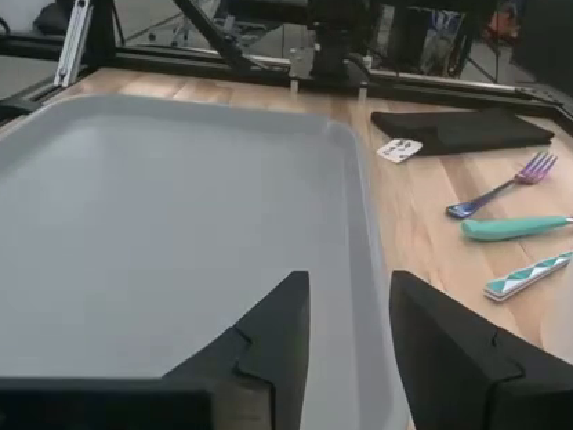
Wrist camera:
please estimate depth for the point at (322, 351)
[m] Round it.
0.28 m
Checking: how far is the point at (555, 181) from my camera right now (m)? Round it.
0.50 m
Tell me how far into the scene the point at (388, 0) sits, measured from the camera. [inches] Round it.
20 in
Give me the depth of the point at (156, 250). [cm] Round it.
35 cm
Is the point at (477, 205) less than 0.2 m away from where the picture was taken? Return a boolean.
false
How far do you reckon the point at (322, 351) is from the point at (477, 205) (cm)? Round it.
25 cm
